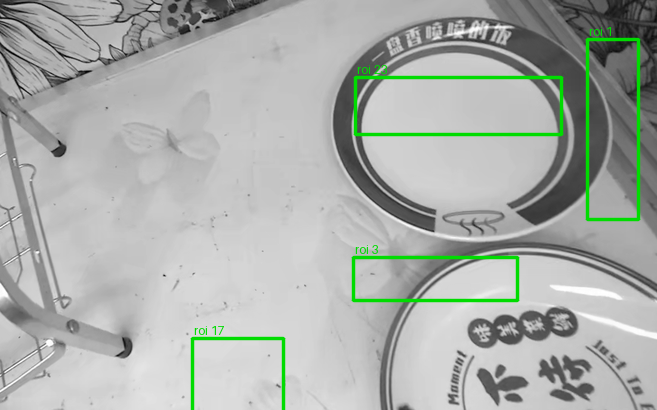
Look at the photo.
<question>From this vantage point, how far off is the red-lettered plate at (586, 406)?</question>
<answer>approx. 0.307 m</answer>
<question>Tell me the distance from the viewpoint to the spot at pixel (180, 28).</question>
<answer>approx. 0.468 m</answer>
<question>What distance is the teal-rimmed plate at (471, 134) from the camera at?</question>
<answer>approx. 0.386 m</answer>
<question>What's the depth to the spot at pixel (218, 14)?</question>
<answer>approx. 0.477 m</answer>
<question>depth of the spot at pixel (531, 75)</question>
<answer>approx. 0.395 m</answer>
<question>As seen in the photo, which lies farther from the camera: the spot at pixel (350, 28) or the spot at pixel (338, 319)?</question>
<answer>the spot at pixel (350, 28)</answer>
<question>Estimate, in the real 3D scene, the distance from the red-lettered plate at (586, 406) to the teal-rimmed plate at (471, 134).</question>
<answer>approx. 0.198 m</answer>
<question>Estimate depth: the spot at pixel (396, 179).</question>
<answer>approx. 0.371 m</answer>
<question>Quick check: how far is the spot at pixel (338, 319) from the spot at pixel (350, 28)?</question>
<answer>approx. 0.285 m</answer>
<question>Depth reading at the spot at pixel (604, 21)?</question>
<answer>approx. 0.451 m</answer>
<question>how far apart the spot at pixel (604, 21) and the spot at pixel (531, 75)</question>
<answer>approx. 0.116 m</answer>
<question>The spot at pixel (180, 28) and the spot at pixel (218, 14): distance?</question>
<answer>approx. 0.050 m</answer>
